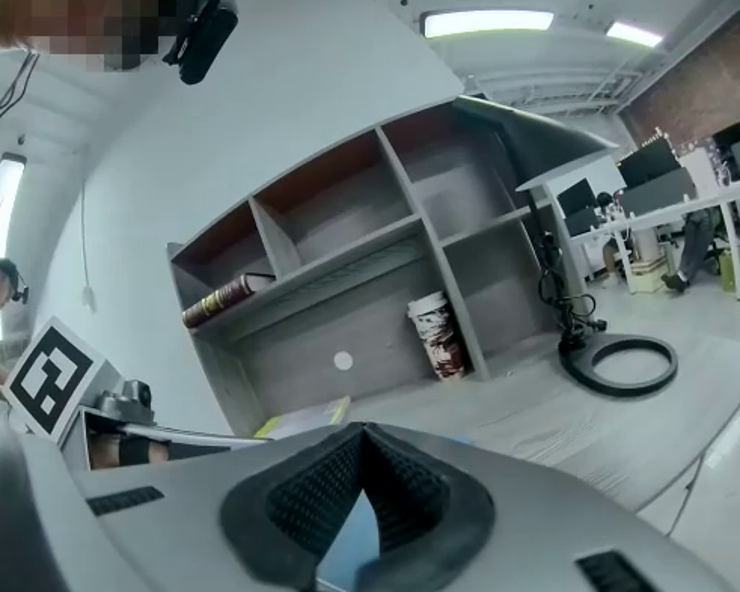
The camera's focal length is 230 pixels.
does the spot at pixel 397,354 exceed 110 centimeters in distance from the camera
no
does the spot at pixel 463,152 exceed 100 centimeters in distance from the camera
no
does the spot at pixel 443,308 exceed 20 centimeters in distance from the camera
yes
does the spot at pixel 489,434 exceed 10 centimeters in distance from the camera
yes
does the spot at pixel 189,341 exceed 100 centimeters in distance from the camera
no
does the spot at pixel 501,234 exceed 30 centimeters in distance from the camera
yes
